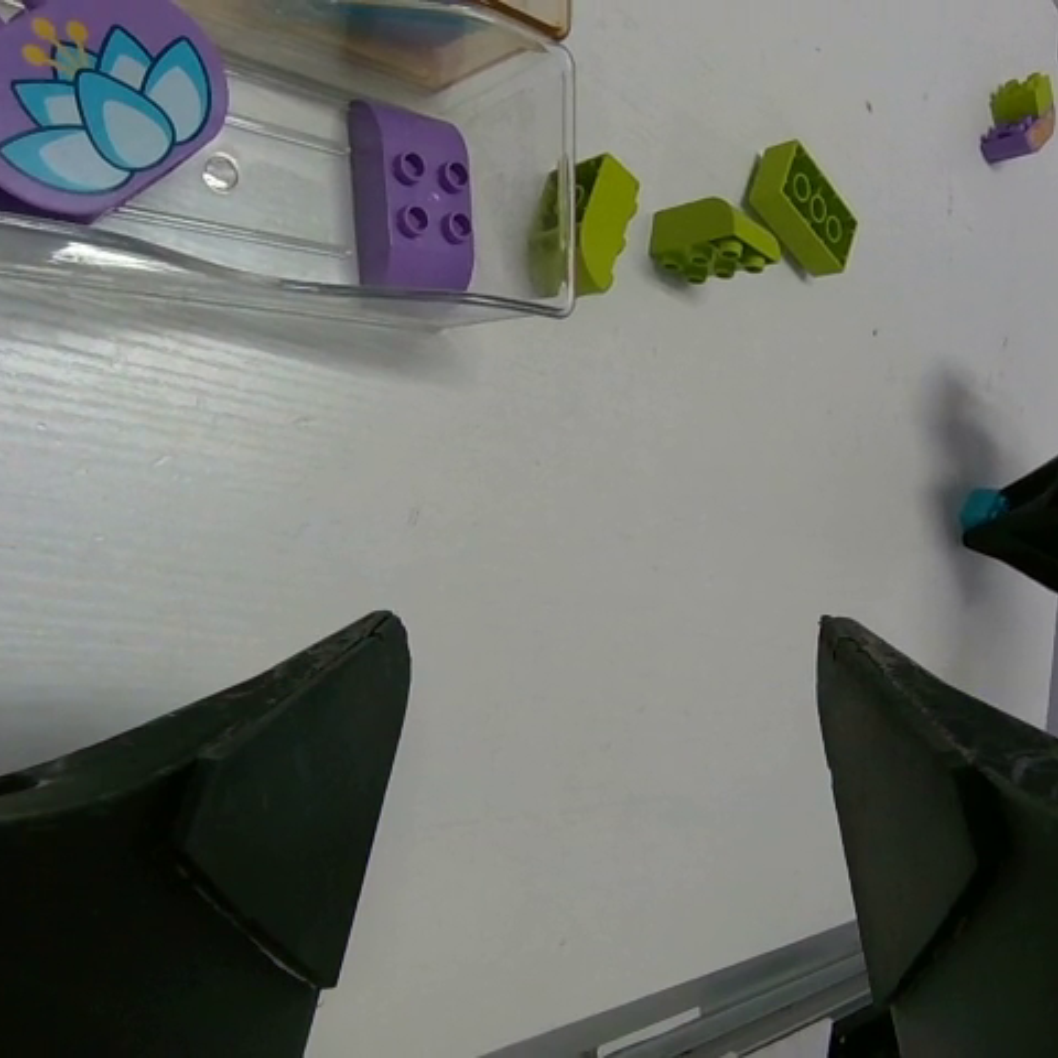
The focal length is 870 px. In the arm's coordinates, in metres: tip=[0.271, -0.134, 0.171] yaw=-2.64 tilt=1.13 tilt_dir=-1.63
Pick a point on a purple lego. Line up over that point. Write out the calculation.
Purple lego: pixel (408, 155)
Where the gripper would land: (227, 588)
Error right in the image: about 0.044 m
Error up in the image: about 0.134 m
Image right, in the arm's axes = (cos(yaw), sin(yaw)) = (cos(-2.64), sin(-2.64)) = (-0.877, -0.481)
Image up, in the arm's axes = (-sin(yaw), cos(yaw)) = (0.481, -0.877)
Move = error right * image right + error up * image up = 0.044 * (-0.877, -0.481) + 0.134 * (0.481, -0.877) = (0.026, -0.139) m
Target = tip + move = (0.271, -0.134) + (0.026, -0.139) = (0.297, -0.273) m
Length of the move = sqrt(0.026^2 + (-0.139)^2) = 0.141 m
Lined up already (within 0.02 m)? 0.141 >= 0.02, so no
